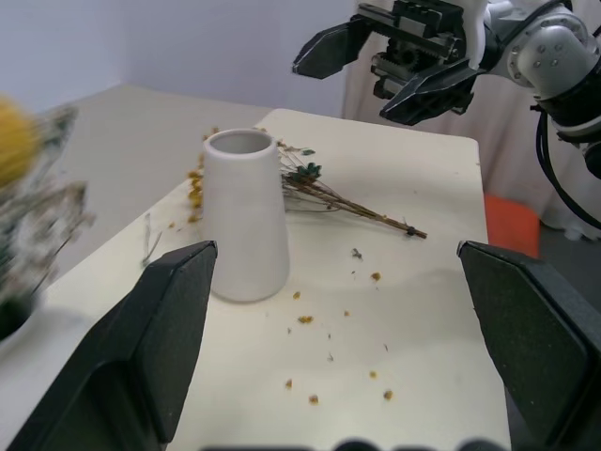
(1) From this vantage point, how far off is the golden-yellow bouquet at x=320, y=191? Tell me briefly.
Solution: From the lens, the golden-yellow bouquet at x=320, y=191 is about 44.6 centimeters away.
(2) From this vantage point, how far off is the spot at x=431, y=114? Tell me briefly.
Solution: From the lens, the spot at x=431, y=114 is about 23.2 centimeters away.
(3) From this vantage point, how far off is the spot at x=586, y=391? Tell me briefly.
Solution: From the lens, the spot at x=586, y=391 is about 6.1 centimeters away.
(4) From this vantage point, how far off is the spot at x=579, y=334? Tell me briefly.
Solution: From the lens, the spot at x=579, y=334 is about 6.1 centimeters away.
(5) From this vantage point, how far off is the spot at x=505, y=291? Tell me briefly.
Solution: From the lens, the spot at x=505, y=291 is about 8.0 centimeters away.
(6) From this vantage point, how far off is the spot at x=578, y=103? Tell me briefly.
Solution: From the lens, the spot at x=578, y=103 is about 28.9 centimeters away.
